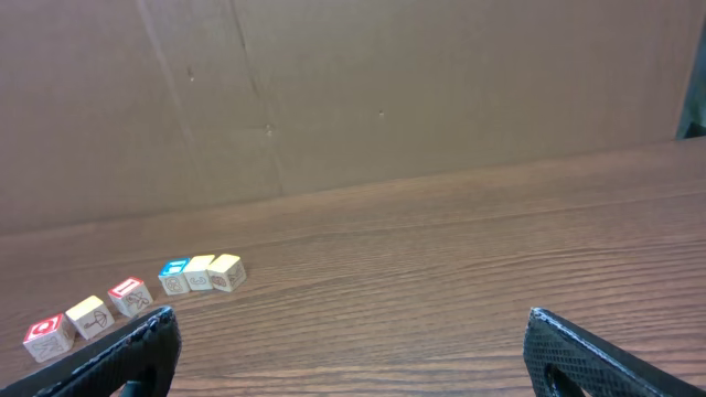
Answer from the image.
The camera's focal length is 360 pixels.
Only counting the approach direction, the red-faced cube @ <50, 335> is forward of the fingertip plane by 19.9 cm.
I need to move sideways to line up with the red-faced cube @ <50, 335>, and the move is 31.1 cm left.
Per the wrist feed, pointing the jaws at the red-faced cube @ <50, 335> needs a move down.
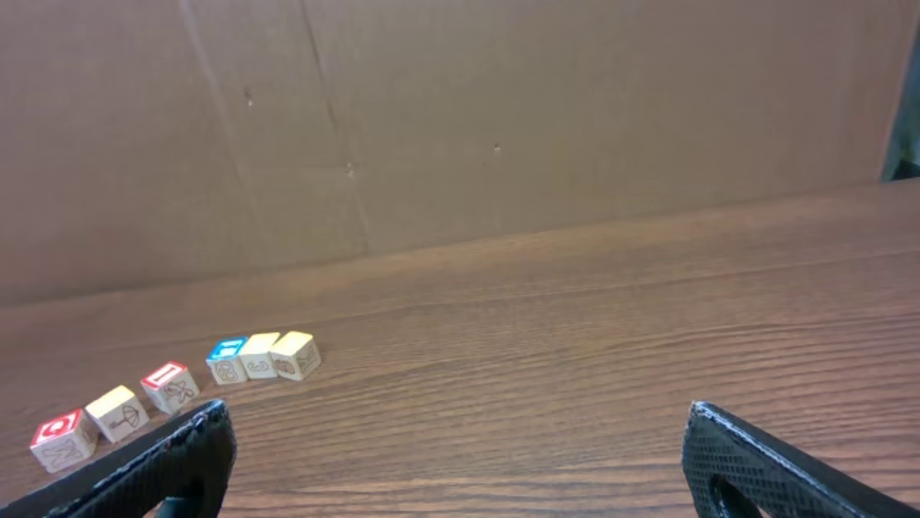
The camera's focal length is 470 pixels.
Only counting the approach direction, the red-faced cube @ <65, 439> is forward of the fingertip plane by 19.9 cm.
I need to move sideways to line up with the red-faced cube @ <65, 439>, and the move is 31.1 cm left.
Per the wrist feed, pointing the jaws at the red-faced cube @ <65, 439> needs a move down.
